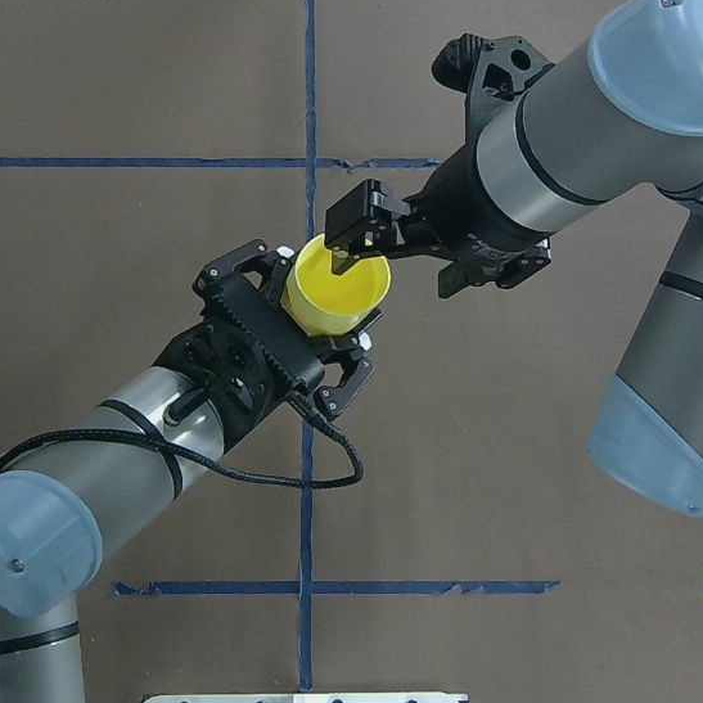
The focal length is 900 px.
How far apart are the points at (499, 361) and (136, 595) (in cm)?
37.7
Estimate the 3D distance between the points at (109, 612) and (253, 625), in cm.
12.1
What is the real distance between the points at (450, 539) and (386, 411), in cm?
12.3
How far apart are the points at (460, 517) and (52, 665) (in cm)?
36.4
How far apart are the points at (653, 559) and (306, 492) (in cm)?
30.1
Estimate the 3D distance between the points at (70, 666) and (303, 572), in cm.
24.1
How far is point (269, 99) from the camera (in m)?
0.926
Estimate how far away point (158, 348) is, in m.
0.828
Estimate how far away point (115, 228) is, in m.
0.868
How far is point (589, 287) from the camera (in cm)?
85.4
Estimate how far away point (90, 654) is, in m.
0.738
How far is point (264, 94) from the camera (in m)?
0.927
